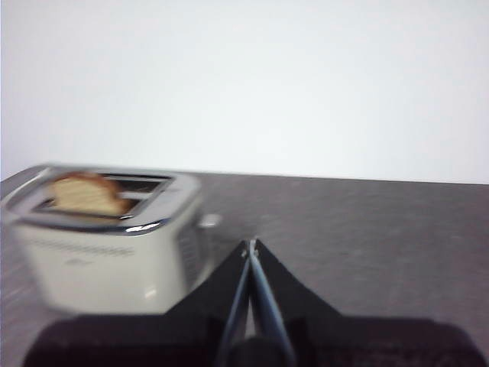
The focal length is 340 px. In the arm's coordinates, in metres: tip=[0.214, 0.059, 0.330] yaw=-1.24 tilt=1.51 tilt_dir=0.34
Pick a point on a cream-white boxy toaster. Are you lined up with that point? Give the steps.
Cream-white boxy toaster: at (107, 252)
Where the gripper would land if lowered vertically: below the image
Gap right in the image: about -0.189 m
Gap up in the image: about 0.259 m
Image right, in the arm's axes = (cos(yaw), sin(yaw)) = (cos(-1.24), sin(-1.24)) = (0.325, -0.946)
Image up, in the arm's axes = (-sin(yaw), cos(yaw)) = (0.946, 0.325)
Move = gap right * image right + gap up * image up = -0.189 * (0.325, -0.946) + 0.259 * (0.946, 0.325) = (0.184, 0.263) m
Target = tip + move = (0.214, 0.059) + (0.184, 0.263) = (0.398, 0.322) m
Distance to move = sqrt(0.184^2 + 0.263^2) = 0.321 m
Lined up (within 0.02 m)? 0.321 >= 0.02, so no
